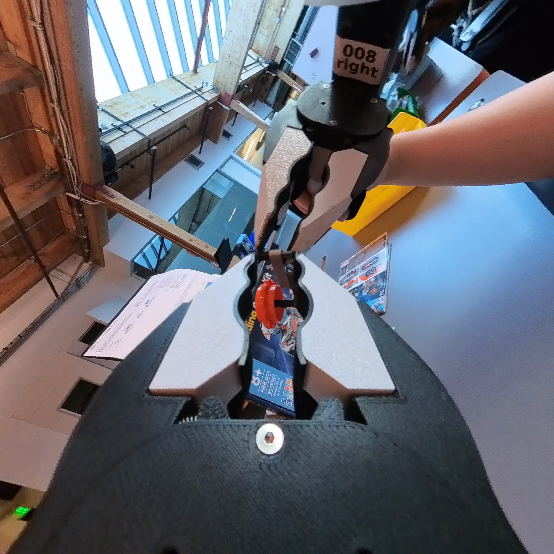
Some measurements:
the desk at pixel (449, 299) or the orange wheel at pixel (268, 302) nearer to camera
the orange wheel
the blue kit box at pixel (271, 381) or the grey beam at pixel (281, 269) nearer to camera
the grey beam
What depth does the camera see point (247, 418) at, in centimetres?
68 cm
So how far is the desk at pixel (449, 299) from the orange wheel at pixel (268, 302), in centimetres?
33 cm
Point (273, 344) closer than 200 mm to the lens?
nope
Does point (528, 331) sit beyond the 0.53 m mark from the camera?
nope
